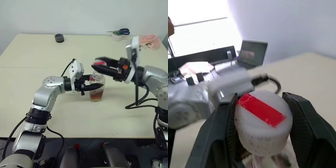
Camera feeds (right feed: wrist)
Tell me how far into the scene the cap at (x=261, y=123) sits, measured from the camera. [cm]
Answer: 7.6 cm
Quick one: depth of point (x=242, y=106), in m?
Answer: 0.086 m
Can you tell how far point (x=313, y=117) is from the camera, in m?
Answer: 0.066 m
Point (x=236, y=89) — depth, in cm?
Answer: 13.2 cm
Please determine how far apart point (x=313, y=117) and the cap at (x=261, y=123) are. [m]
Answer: 0.026 m
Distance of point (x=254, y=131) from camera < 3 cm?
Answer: no
